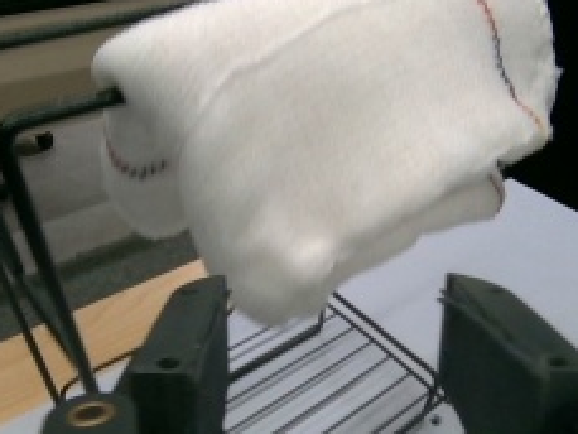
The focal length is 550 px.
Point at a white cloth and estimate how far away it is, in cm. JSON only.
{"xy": [334, 104], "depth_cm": 14.0}
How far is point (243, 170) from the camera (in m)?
0.13
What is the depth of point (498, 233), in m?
0.54
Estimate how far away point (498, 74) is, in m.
0.16
